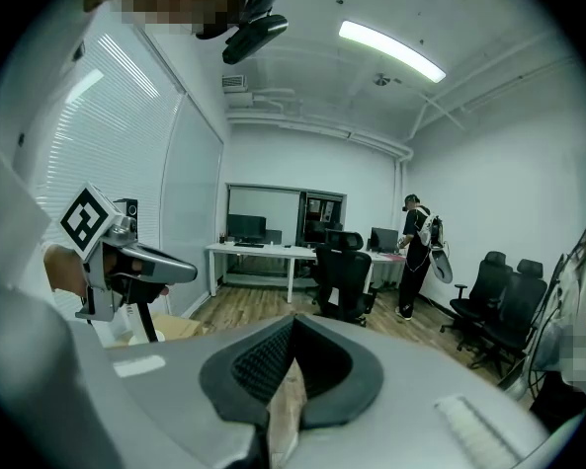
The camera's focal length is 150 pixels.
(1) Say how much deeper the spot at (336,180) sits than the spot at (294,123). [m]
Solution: 0.43
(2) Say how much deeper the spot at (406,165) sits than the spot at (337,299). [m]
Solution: 1.41
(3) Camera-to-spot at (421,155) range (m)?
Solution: 2.25
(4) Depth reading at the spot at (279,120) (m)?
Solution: 2.12
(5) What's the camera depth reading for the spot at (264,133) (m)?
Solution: 2.41
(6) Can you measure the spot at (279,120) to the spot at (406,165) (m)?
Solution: 2.75
